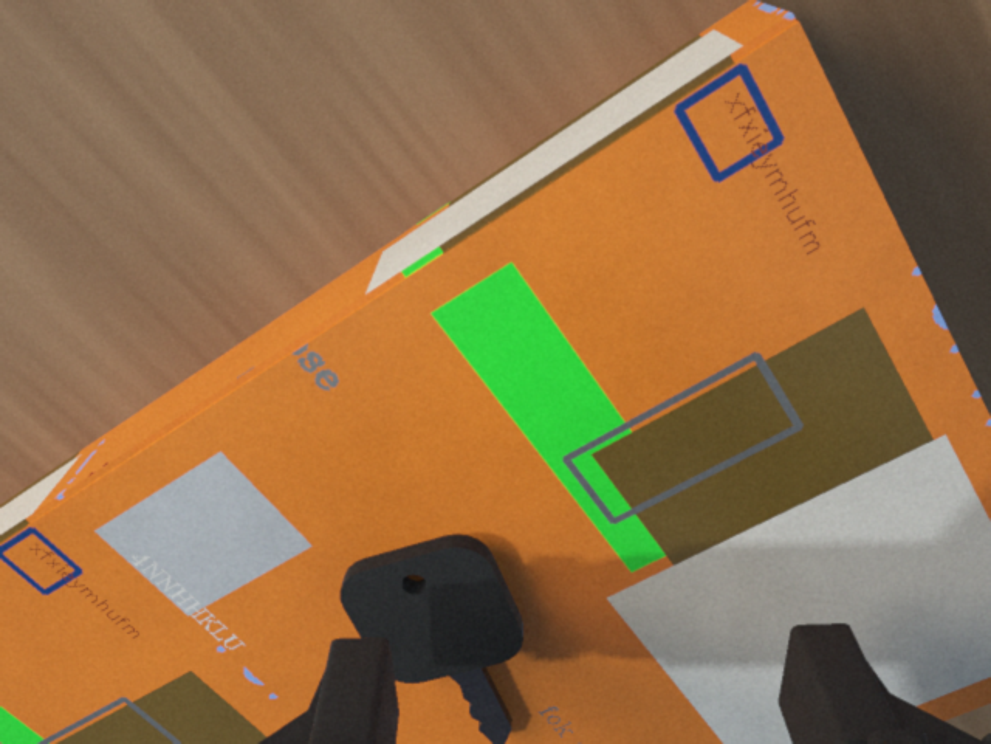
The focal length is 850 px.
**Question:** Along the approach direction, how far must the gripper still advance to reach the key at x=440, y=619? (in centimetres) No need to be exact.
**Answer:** 1 cm more.

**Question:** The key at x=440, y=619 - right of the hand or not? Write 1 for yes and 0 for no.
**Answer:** 0

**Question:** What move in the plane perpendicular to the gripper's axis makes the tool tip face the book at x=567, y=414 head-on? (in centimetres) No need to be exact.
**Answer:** That's 0 cm to the left and 4 cm up.

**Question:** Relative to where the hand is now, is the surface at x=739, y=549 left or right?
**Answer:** Pretty sure it's right.

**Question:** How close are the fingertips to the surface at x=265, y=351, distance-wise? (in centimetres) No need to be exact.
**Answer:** 7 cm away.

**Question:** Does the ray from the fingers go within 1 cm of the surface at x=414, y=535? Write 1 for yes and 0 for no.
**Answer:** 0

